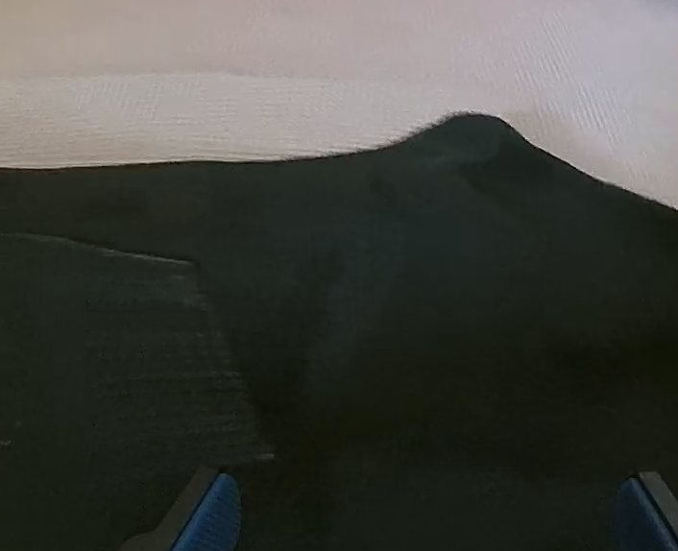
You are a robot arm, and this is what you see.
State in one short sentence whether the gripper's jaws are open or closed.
The gripper's jaws are open.
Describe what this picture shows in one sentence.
A close view from above a gripper with blue-padded fingers shows a dark cloth item, with a patch or pocket shape on its left side, lying on a pale, finely textured surface.
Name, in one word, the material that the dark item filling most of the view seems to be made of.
Fabric
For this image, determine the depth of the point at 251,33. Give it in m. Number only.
0.285
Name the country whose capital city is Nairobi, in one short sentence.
Nairobi is the capital of Kenya.
